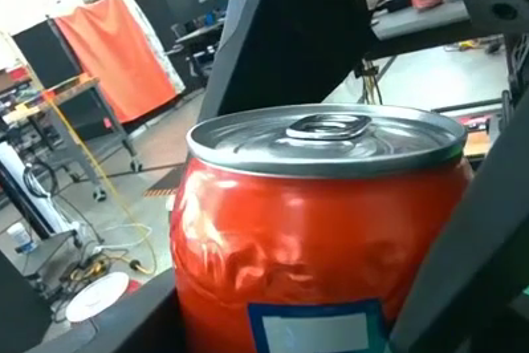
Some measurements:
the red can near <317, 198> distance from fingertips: 0.046 meters.
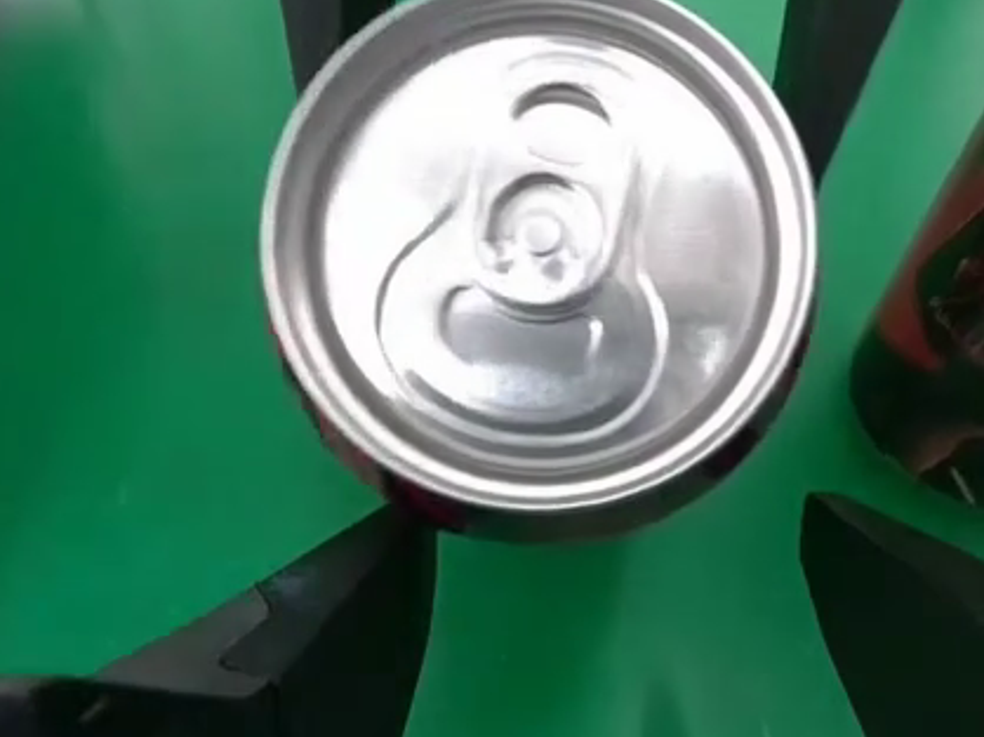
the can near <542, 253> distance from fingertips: 0.044 meters.
